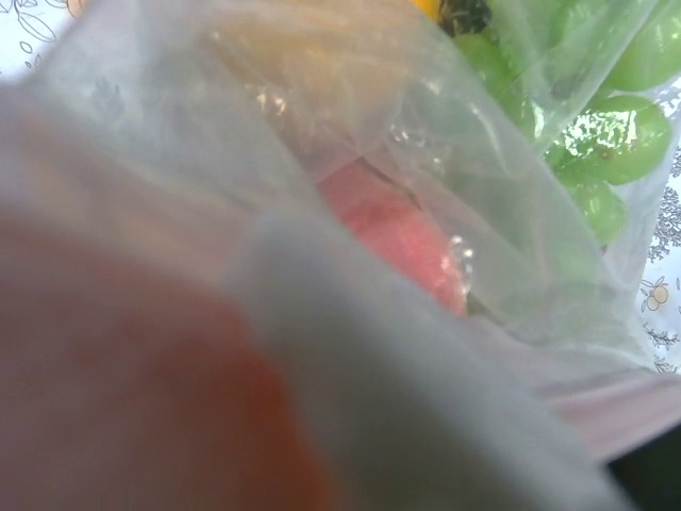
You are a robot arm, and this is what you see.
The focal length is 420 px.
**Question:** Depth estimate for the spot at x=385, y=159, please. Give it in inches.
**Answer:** The spot at x=385, y=159 sits about 8.6 inches away.

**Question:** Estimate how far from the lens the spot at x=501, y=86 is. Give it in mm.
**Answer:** It's 218 millimetres away.

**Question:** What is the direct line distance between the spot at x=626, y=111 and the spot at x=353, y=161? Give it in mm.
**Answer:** Close to 159 millimetres.

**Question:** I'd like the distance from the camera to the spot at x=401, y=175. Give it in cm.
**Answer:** It's roughly 21.9 centimetres from the lens.

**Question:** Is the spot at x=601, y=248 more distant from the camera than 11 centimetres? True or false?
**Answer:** true

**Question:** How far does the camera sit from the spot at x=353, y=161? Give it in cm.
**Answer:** Somewhere near 21.7 centimetres.

